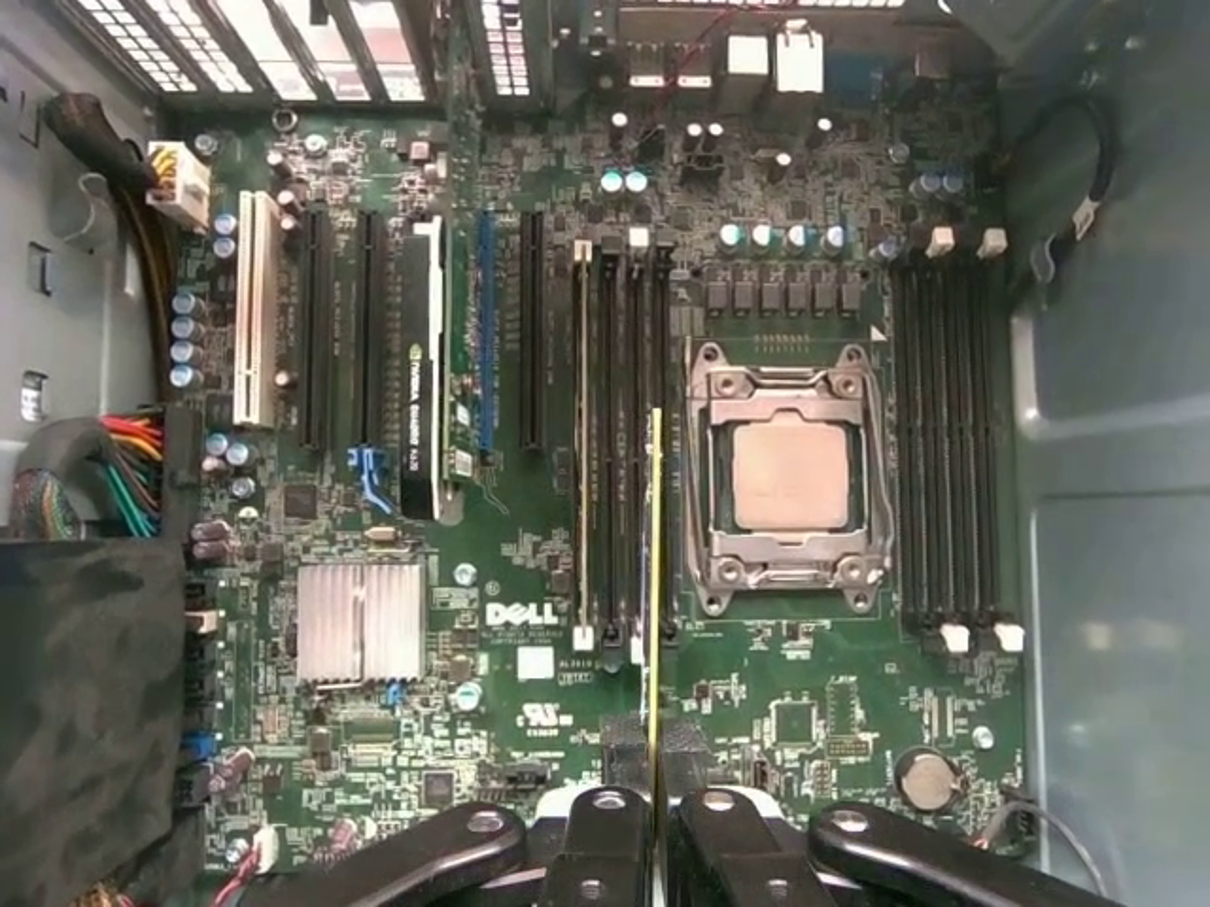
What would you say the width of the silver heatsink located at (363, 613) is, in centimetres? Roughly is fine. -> Around 5 centimetres.
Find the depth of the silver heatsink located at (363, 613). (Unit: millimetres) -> Around 268 millimetres.
